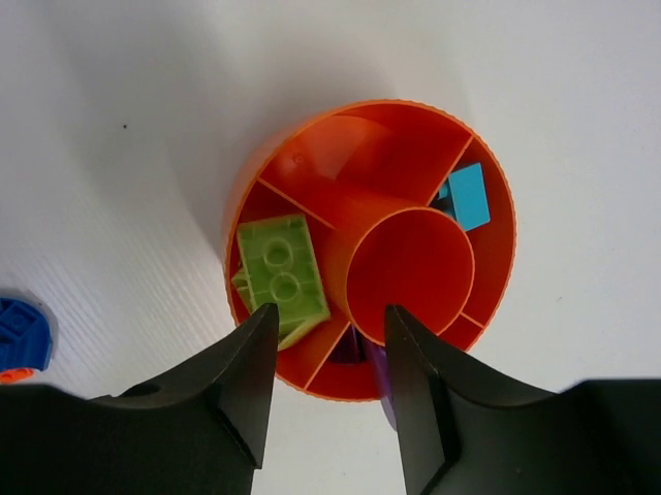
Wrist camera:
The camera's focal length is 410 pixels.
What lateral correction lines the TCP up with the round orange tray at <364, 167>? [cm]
Close to 2.0 centimeters to the right.

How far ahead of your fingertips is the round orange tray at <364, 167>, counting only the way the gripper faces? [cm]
12.7 centimeters ahead.

